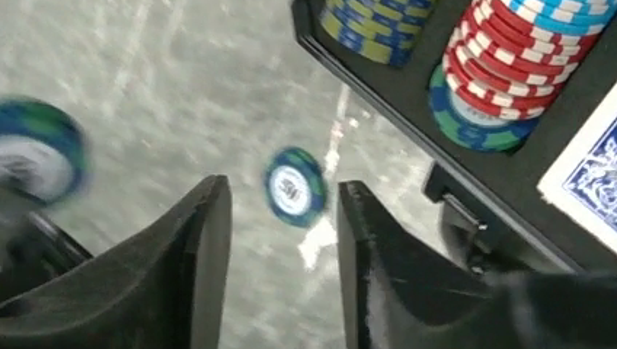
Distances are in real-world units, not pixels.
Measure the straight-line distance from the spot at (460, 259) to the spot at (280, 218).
Approximately 12.5 centimeters
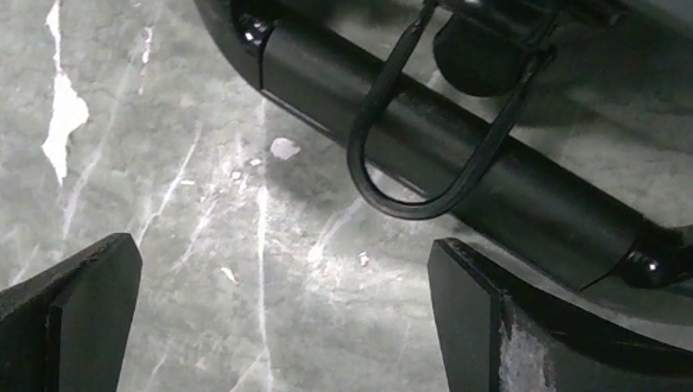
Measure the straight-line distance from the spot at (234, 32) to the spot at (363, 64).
Approximately 3.0 centimeters
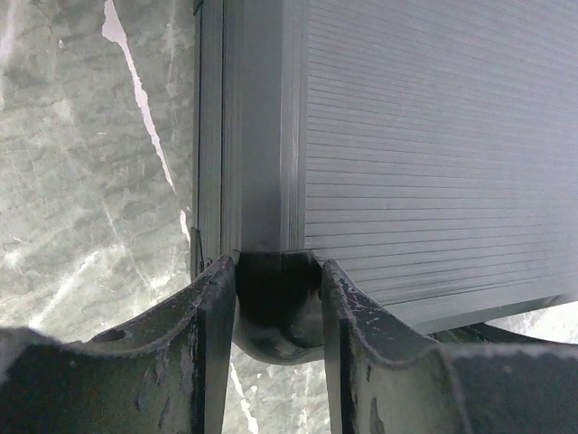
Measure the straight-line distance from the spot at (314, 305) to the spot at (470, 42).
Approximately 14.1 centimeters
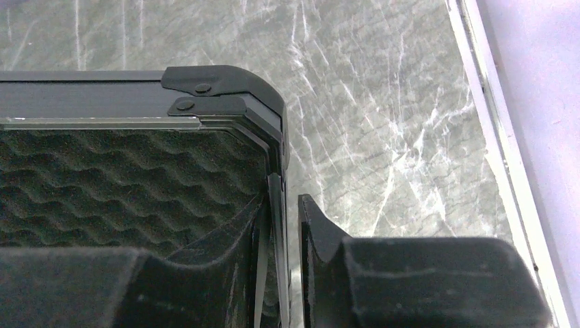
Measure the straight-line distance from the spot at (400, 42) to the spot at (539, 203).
Approximately 21.0 centimeters
